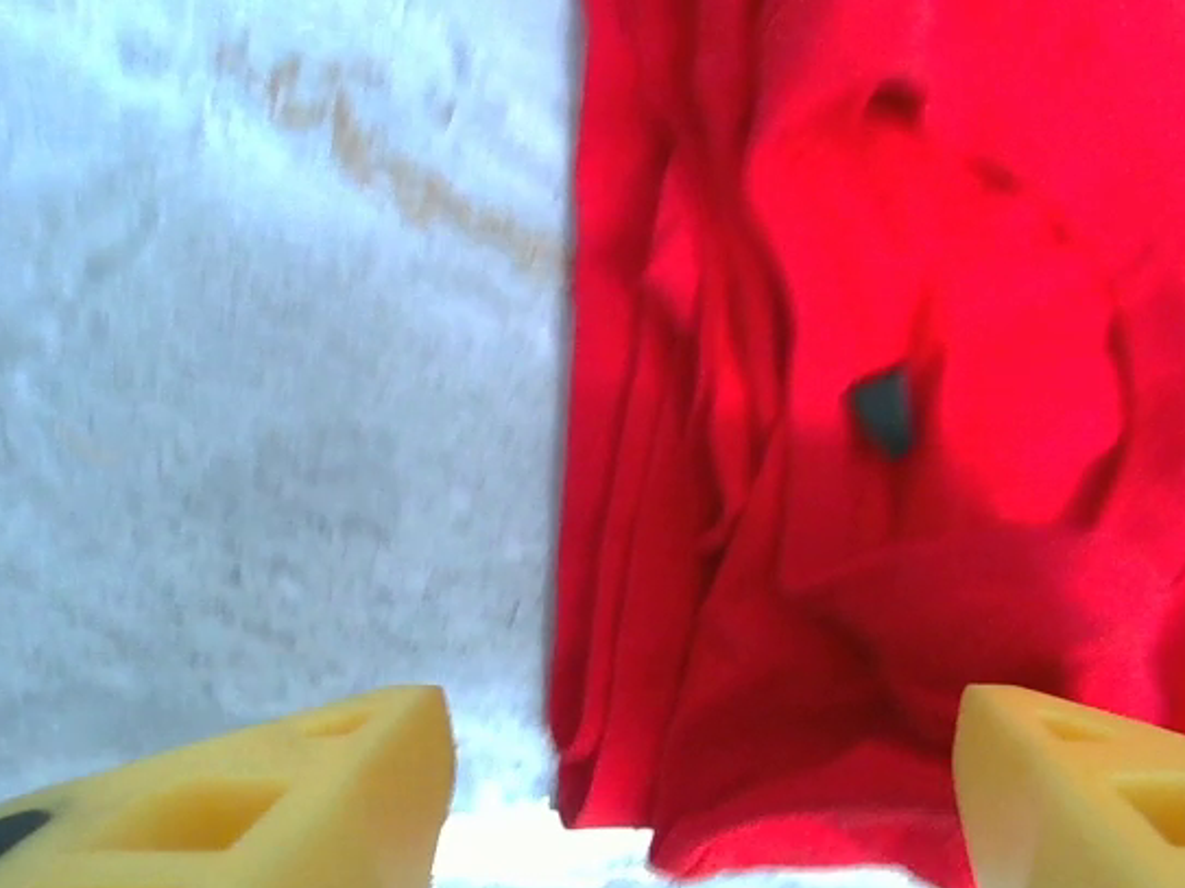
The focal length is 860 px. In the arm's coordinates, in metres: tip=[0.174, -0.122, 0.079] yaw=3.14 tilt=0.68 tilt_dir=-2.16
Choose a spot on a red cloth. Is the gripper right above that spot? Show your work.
Red cloth: at (935, 132)
Going straight down, the gripper lands at: (550, 642)
Error right in the picture ~ 0.073 m
Error up in the picture ~ 0.100 m
Picture right, in the arm's axes = (cos(yaw), sin(yaw)) = (cos(3.14), sin(3.14)) = (-1.000, 0.002)
Picture up, in the arm's axes = (-sin(yaw), cos(yaw)) = (-0.002, -1.000)
Move = error right * picture right + error up * picture up = 0.073 * (-1.000, 0.002) + 0.100 * (-0.002, -1.000) = (-0.073, -0.100) m
Target = tip + move = (0.174, -0.122) + (-0.073, -0.100) = (0.101, -0.222) m
Distance to move = sqrt((-0.073)**2 + (-0.100)**2) = 0.124 m
Lined up (within 0.02 m)? 0.124 >= 0.02, so no
